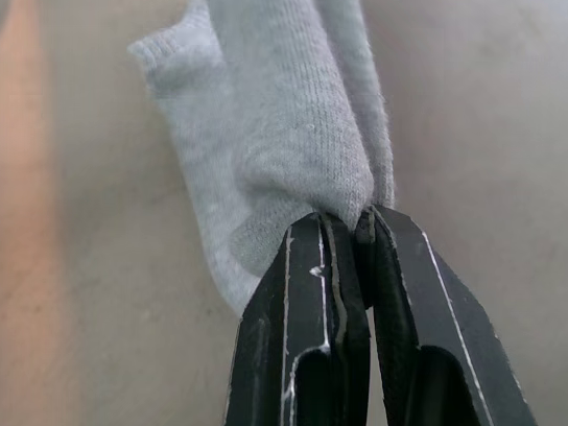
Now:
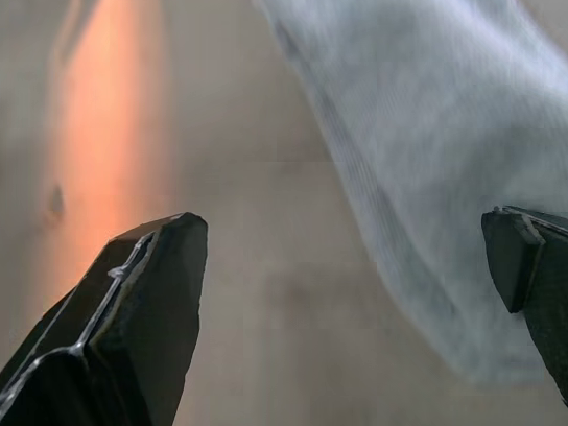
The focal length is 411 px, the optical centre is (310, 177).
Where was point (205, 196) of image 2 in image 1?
[88, 224]
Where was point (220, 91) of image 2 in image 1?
[100, 138]
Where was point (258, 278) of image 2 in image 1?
[130, 283]
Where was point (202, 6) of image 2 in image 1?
[83, 64]
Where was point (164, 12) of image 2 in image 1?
[50, 66]
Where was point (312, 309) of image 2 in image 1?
[169, 303]
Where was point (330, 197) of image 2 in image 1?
[184, 222]
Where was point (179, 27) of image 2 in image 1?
[64, 82]
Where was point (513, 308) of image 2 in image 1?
on the gripper
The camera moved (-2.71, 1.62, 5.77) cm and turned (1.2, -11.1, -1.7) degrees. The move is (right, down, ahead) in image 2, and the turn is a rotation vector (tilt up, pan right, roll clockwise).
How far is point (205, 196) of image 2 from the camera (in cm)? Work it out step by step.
Same point in image 1: (88, 224)
Lens distortion: small
Corrected for the turn = (88, 224) rotated by (-1.2, 11.1, 1.7) degrees = (181, 224)
Shift in y = 224 - 196 = 28 px
Pixels from centre = 224 - 177 = 47 px
Depth = (focal length × move down - pixels from centre × move ahead) / shift = (411 × 1.62 - 47 × 5.77) / 28 = (665.82 - 271.19) / 28 = 394.63 / 28 = 14.1 cm
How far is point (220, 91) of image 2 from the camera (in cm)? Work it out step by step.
Same point in image 1: (100, 138)
Lens distortion: small
Corrected for the turn = (100, 138) rotated by (-1.2, 11.1, 1.7) degrees = (194, 145)
Shift in y = 145 - 91 = 54 px
Pixels from centre = 145 - 177 = -32 px
Depth = (focal length × move down - pixels from centre × move ahead) / shift = (411 × 1.62 - (-32) × 5.77) / 54 = (665.82 - (-184.64)) / 54 = 850.46 / 54 = 15.7 cm
